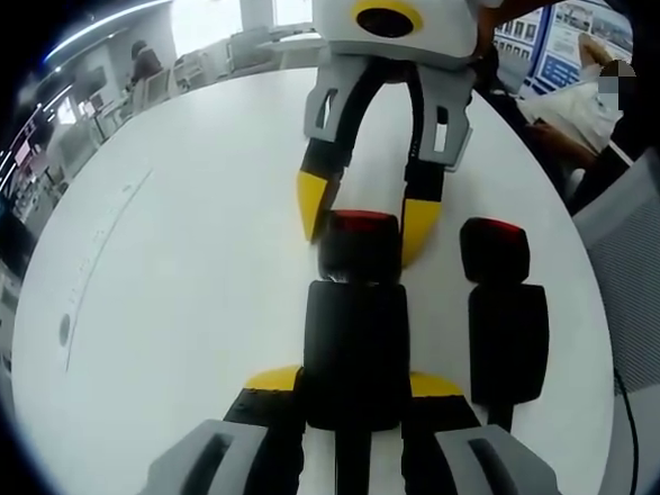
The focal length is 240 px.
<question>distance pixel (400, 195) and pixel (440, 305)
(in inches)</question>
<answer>4.0 in</answer>
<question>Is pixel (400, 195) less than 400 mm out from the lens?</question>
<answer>yes</answer>
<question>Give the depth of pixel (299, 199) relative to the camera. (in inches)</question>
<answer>6.1 in</answer>
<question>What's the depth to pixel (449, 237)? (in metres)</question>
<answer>0.171 m</answer>
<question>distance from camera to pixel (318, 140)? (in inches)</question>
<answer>5.5 in</answer>
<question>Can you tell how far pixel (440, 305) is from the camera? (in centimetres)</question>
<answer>14.0 cm</answer>
